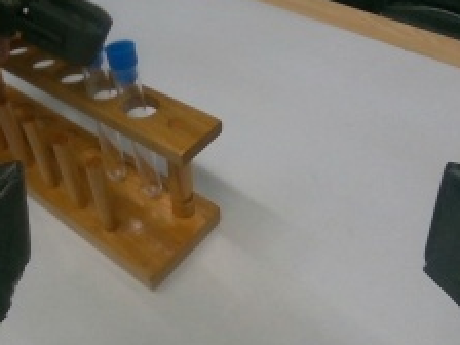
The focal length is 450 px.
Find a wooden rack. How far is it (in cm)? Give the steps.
Position in the image: (142, 228)
Opposite edges: (4, 65), (211, 226)
Size in the image = sqrt((211 - 4)^2 + (226 - 65)^2) = 262 px
Actual size: about 17.5 cm
Distance from the camera = focal length * actual size / size in the image = 450 * 17.5 / 262 = 30.1 cm
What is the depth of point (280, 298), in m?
0.256
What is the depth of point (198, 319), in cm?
24.9
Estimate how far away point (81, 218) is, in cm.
28.7
